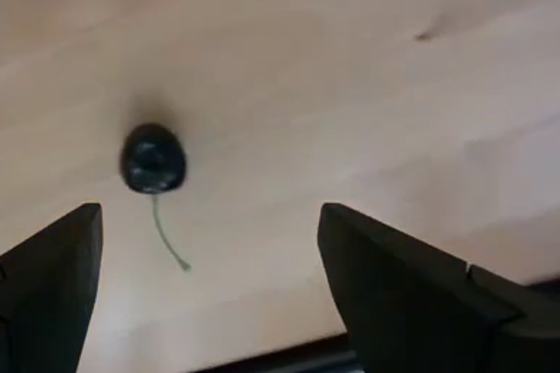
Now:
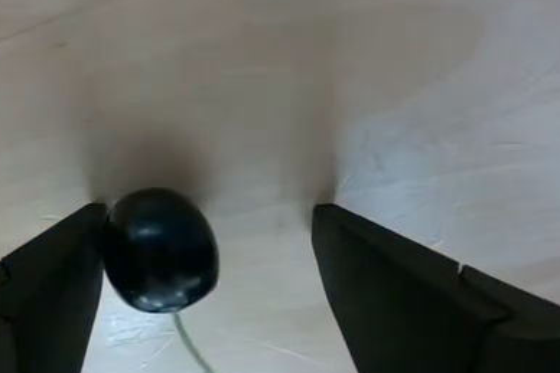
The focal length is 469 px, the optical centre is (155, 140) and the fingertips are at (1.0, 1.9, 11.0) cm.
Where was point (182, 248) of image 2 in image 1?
[163, 152]
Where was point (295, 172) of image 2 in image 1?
[225, 113]
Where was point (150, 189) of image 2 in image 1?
[147, 126]
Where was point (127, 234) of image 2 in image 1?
[134, 149]
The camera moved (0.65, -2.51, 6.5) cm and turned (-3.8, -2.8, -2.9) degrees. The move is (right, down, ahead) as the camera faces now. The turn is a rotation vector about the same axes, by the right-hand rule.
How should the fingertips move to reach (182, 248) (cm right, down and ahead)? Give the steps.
Same point in image 1: (163, 152)
Lens distortion: small
Corrected for the turn = (163, 152) rotated by (3.8, 2.8, 2.9) degrees = (186, 122)
Disparity in y = 122 - 248 = -126 px
Pixels from centre = 122 - 140 = -18 px
Depth = (focal length * move down - pixels from centre * move ahead) / disparity = (469 * (-2.51) - (-18) * 6.5) / (-126) = (-1177.19 - (-117)) / (-126) = -1060.19 / (-126) = 8.4 cm
Right of the camera = (x - centre x) * depth / focal length = (182 - 155) * 8.4 / 469 = 0.5 cm
Down from the camera = (y - centre y) * depth / focal length = (248 - 140) * 8.4 / 469 = 1.9 cm
From the fingertips = (right, down, depth) - fingertips = (0.5, 1.9, 8.4) - (1.0, 1.9, 11.0) = (-0.5, 0.0, -2.6) cm
If I closed now, would that point be between the fingertips? yes
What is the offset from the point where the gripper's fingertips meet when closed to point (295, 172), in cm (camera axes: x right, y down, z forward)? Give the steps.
Same point in image 1: (225, 113)
Lens distortion: small
Corrected for the turn = (225, 113) rotated by (3.8, 2.8, 2.9) degrees = (251, 85)
Disparity in y = 85 - 172 = -87 px
Pixels from centre = 85 - 140 = -55 px
Depth = (focal length * move down - pixels from centre * move ahead) / disparity = (469 * (-2.51) - (-55) * 6.5) / (-87) = (-1177.19 - (-357.5)) / (-87) = -819.69 / (-87) = 9.4 cm
Right of the camera = (x - centre x) * depth / focal length = (295 - 155) * 9.4 / 469 = 2.8 cm
Down from the camera = (y - centre y) * depth / focal length = (172 - 140) * 9.4 / 469 = 0.6 cm
From the fingertips = (right, down, depth) - fingertips = (2.8, 0.6, 9.4) - (1.0, 1.9, 11.0) = (1.8, -1.3, -1.6) cm
If I closed now, would that point be between the fingertips? maybe
